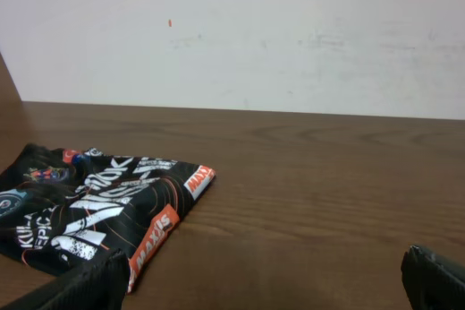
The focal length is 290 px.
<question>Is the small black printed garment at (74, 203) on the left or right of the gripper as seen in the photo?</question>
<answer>Left.</answer>
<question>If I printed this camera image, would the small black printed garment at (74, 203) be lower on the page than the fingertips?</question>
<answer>No.</answer>
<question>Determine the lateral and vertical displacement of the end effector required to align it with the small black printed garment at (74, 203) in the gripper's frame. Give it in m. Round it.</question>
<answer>Left 0.19 meters, then down 0.09 meters.</answer>
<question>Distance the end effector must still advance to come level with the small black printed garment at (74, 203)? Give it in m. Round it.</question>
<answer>0.16 meters.</answer>
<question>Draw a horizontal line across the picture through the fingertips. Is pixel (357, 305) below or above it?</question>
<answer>Below.</answer>
